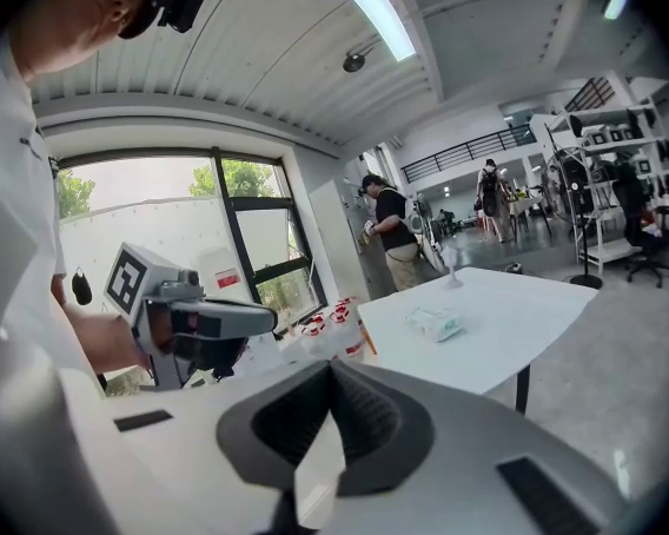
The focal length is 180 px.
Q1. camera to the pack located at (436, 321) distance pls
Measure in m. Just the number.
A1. 0.46

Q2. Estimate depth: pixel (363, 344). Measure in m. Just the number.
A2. 1.54

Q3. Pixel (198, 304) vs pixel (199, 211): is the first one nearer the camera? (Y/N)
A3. Y

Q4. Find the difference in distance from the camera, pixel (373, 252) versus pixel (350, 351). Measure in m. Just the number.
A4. 0.78

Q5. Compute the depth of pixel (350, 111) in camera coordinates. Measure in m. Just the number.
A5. 2.06

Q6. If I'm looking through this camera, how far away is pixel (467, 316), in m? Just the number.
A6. 0.49

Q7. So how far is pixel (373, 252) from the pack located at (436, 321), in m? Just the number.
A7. 1.84

